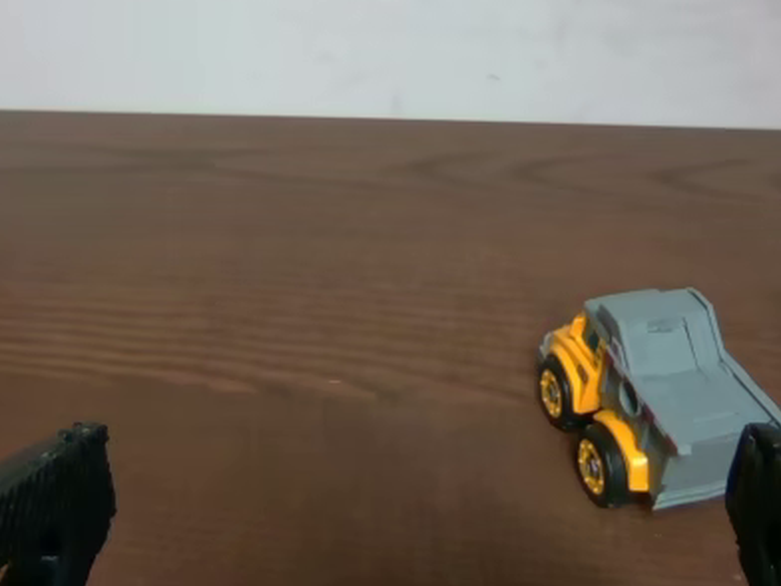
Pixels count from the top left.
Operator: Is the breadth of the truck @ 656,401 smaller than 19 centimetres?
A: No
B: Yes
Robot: B
